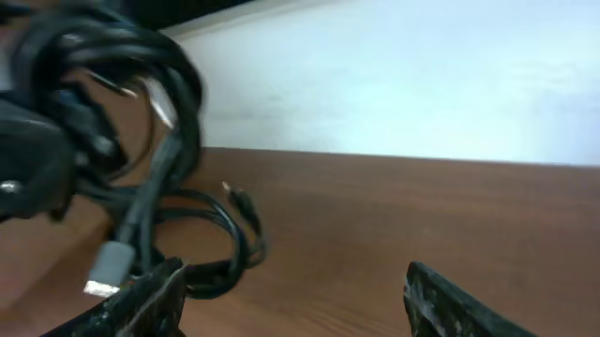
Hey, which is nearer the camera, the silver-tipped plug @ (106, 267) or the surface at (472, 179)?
silver-tipped plug @ (106, 267)
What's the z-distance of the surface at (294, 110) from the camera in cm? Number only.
77.4
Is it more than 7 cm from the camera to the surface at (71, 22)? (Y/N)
Y
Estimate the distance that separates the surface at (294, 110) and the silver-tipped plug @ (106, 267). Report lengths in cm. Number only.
67.2
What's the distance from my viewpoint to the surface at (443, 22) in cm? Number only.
48.9
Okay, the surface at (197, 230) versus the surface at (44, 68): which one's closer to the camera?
surface at (44, 68)
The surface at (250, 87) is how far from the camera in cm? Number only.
79.1
